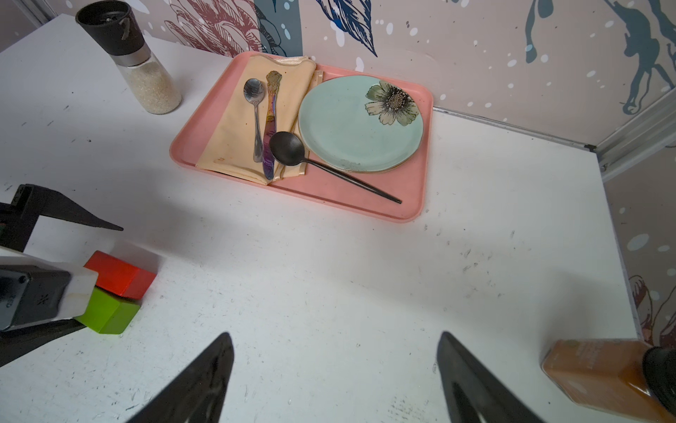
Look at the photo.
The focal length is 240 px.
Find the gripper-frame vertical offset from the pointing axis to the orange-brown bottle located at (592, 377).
Go 12.6 centimetres down.
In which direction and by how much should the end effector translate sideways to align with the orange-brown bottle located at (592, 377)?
It comes to 22.1 centimetres to the right.
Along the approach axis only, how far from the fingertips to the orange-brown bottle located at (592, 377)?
Roughly 6.2 centimetres.
